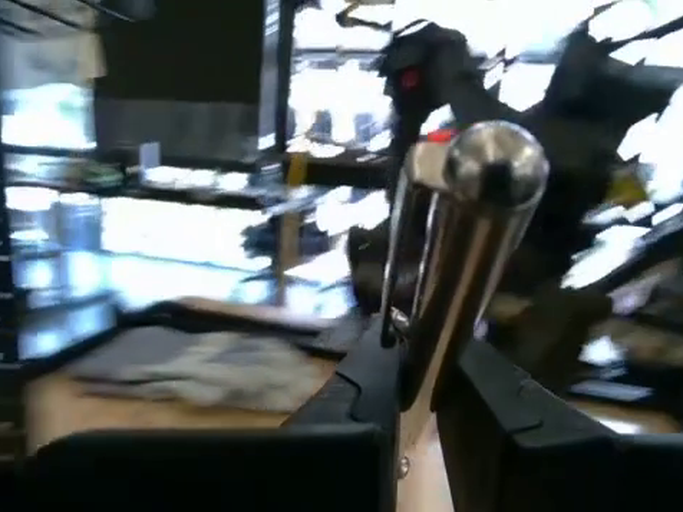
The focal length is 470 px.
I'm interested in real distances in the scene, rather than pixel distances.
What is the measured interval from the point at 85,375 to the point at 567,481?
0.633 m

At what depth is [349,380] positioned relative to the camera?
73 mm

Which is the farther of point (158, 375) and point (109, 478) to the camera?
point (158, 375)

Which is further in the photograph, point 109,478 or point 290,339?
point 290,339

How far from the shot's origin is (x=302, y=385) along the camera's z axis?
0.590 meters

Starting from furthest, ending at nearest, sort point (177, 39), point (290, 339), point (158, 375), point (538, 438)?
point (177, 39)
point (290, 339)
point (158, 375)
point (538, 438)

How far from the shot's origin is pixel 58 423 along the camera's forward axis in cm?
48.6

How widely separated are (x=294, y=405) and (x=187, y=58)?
2.515ft

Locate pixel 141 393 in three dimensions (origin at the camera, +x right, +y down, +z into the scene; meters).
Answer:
(-0.224, 0.155, 0.529)

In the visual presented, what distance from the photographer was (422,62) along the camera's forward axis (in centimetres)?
48.5

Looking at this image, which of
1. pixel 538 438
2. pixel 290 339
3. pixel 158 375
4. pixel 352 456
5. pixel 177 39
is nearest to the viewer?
pixel 352 456

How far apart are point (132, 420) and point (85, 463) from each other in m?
0.528

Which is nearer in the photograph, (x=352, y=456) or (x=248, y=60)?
(x=352, y=456)

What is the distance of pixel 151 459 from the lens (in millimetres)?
37

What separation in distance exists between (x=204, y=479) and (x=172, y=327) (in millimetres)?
746

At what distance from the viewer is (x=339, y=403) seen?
0.066m

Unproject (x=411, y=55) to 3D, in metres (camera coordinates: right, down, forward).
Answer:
(0.076, -0.217, 0.500)

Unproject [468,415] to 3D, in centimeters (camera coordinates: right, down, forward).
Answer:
(1.9, 2.4, 7.0)

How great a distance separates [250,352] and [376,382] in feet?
1.920

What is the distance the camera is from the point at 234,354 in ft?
2.032

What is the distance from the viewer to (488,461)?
2.41 inches

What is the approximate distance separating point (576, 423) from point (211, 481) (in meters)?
0.046

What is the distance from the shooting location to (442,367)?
3.02 inches
